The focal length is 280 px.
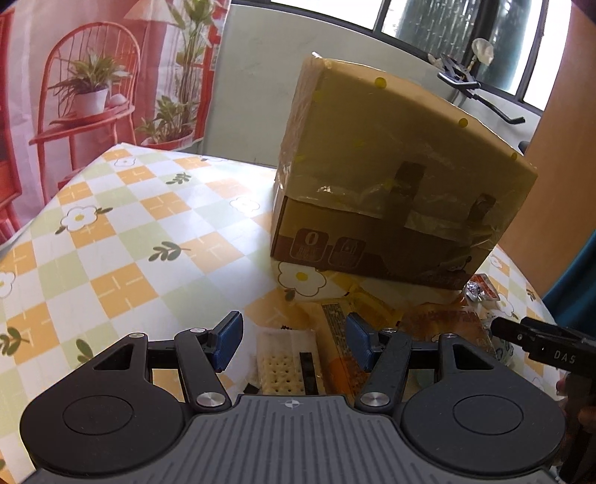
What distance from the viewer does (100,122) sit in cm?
70.7

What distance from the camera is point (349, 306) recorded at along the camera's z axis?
0.773 ft

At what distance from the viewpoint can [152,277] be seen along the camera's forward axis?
240 mm

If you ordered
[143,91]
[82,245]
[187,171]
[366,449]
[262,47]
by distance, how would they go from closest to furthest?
[366,449] < [82,245] < [187,171] < [143,91] < [262,47]

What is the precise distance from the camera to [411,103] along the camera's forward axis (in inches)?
7.12

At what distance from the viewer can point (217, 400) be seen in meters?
0.06

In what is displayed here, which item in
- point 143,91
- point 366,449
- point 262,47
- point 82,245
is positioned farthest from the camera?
point 262,47

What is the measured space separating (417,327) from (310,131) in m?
0.20

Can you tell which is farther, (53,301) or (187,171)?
(187,171)

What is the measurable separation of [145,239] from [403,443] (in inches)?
11.66

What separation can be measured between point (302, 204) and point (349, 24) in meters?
1.79

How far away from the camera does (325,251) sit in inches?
11.28

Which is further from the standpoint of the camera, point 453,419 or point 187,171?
point 187,171

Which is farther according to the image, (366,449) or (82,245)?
(82,245)

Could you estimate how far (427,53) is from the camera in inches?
53.36

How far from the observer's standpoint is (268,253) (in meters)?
0.30

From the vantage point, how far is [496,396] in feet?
0.17

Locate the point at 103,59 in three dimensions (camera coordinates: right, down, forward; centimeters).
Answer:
(-59.2, -62.2, 56.9)

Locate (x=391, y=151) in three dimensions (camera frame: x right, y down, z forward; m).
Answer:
(0.084, -0.086, 0.211)

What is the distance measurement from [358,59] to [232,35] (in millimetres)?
726

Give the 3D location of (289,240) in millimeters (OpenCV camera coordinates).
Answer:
(0, -15, 278)

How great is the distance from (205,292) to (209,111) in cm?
146.3

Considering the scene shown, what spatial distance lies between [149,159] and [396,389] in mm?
478
